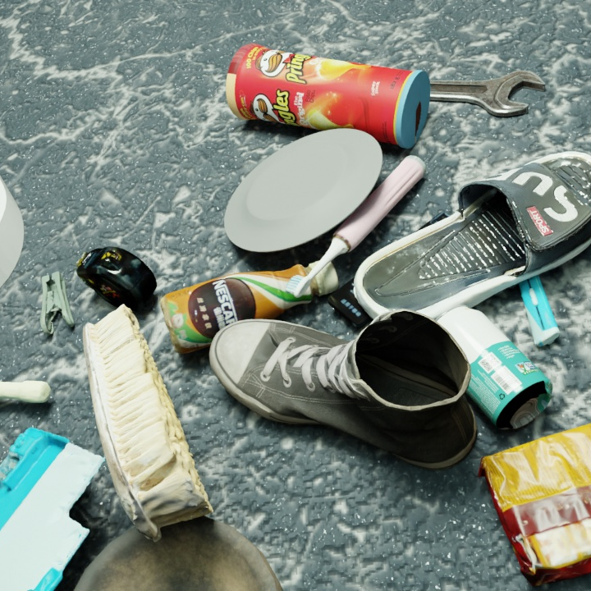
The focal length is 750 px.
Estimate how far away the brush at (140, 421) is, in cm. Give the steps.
Edge pixels: (101, 318), (178, 523)
Real size across the view ~ 17.9 cm
Size in the image = sqrt((178 - 101)**2 + (523 - 318)**2) = 219 px
Depth = focal length * real size / size in the image = 750 * 17.9 / 219 = 61.3 cm
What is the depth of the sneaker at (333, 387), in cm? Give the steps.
Edge pixels: (211, 343), (476, 426)
Real size across the view ~ 22.2 cm
Size in the image = sqrt((476 - 211)**2 + (426 - 343)**2) = 278 px
Depth = focal length * real size / size in the image = 750 * 22.2 / 278 = 59.9 cm
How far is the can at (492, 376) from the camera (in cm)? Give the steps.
Edge pixels: (438, 318), (536, 417)
Real size across the view ~ 11.3 cm
Size in the image = sqrt((536 - 438)**2 + (417 - 318)**2) = 139 px
Depth = focal length * real size / size in the image = 750 * 11.3 / 139 = 61.0 cm
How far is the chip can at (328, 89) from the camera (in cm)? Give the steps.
Edge pixels: (226, 79), (428, 111)
Real size across the view ~ 22.8 cm
Size in the image = sqrt((428 - 226)**2 + (111 - 79)**2) = 205 px
Depth = focal length * real size / size in the image = 750 * 22.8 / 205 = 83.4 cm
